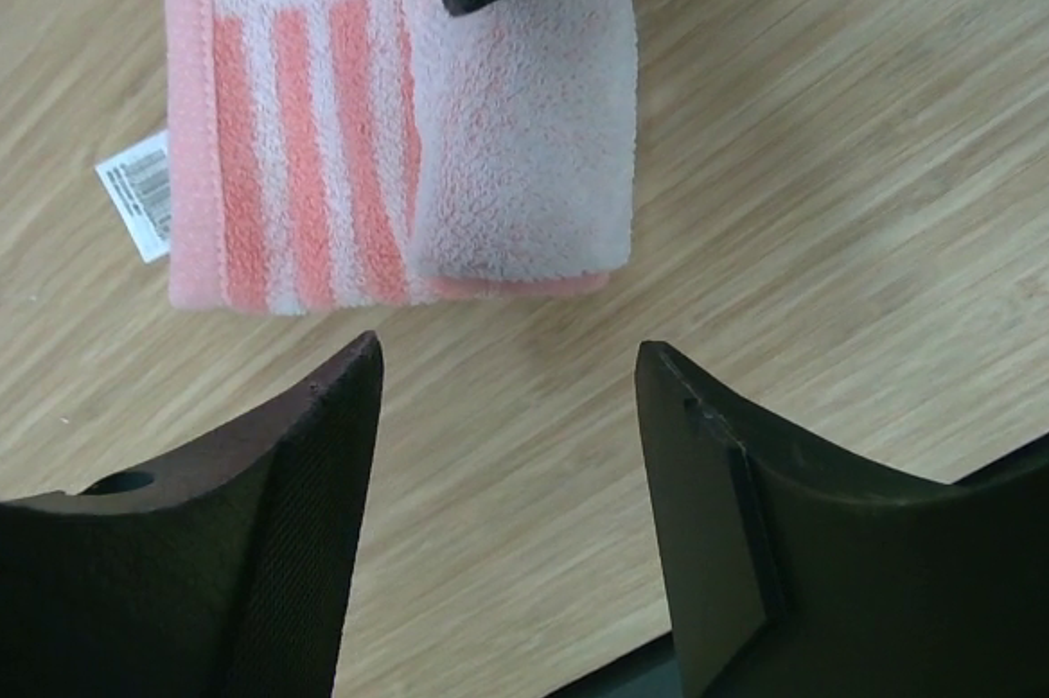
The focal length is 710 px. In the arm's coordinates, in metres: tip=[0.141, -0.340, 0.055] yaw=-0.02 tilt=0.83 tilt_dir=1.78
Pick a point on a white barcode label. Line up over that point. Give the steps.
White barcode label: at (137, 174)
Going straight down, the gripper lands at: (555, 328)
Error right in the picture ≈ -0.122 m
Error up in the picture ≈ 0.043 m
Picture right, in the arm's axes = (cos(yaw), sin(yaw)) = (cos(-0.02), sin(-0.02)) = (1.000, -0.020)
Picture up, in the arm's axes = (-sin(yaw), cos(yaw)) = (0.020, 1.000)
Move = error right × picture right + error up × picture up = -0.122 × (1.000, -0.020) + 0.043 × (0.020, 1.000) = (-0.121, 0.045) m
Goal = tip + move = (0.141, -0.340) + (-0.121, 0.045) = (0.020, -0.295) m
Length of the move = √((-0.121)² + 0.045²) = 0.129 m
Lined up to begin with (within 0.02 m)? 0.129 ≥ 0.02, so no
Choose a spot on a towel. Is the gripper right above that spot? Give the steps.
Towel: at (376, 148)
Going straight down, the gripper lands at: (555, 328)
Error right in the picture ≈ -0.042 m
Error up in the picture ≈ 0.047 m
Picture right, in the arm's axes = (cos(yaw), sin(yaw)) = (cos(-0.02), sin(-0.02)) = (1.000, -0.020)
Picture up, in the arm's axes = (-sin(yaw), cos(yaw)) = (0.020, 1.000)
Move = error right × picture right + error up × picture up = -0.042 × (1.000, -0.020) + 0.047 × (0.020, 1.000) = (-0.041, 0.048) m
Goal = tip + move = (0.141, -0.340) + (-0.041, 0.048) = (0.100, -0.292) m
Length of the move = √((-0.041)² + 0.048²) = 0.063 m
Lined up (within 0.02 m)? 0.063 ≥ 0.02, so no
